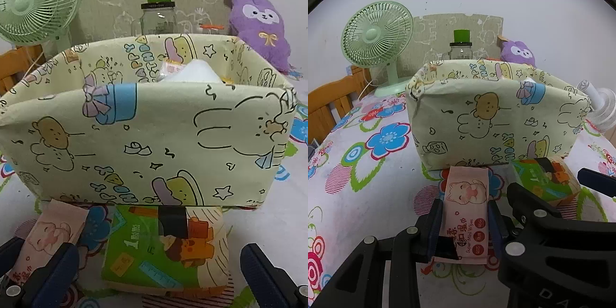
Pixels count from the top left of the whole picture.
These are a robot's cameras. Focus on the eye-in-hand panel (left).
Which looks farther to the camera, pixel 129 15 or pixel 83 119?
pixel 129 15

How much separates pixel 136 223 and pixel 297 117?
10.38 inches

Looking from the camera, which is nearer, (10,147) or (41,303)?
(41,303)

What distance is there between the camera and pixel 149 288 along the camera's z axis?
0.326 feet

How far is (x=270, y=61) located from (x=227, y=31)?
0.567 feet

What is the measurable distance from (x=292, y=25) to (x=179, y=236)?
0.647m

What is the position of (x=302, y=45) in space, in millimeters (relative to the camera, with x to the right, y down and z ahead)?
(423, -341, 466)

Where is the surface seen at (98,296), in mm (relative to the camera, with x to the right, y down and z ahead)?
(-37, 89, 113)

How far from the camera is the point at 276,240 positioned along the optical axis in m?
0.129

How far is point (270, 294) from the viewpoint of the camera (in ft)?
0.213

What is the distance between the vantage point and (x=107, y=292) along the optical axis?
0.115 m

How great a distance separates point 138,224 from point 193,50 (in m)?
0.185

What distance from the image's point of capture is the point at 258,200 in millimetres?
141

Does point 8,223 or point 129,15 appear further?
point 129,15

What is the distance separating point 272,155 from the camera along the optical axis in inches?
4.48

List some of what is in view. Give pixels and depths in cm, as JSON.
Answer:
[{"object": "green tissue pack", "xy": [161, 255], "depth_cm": 11.1}, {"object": "cartoon-print box", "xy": [147, 142], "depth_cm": 11.7}]

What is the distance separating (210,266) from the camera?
0.102 metres

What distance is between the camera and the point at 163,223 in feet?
0.412
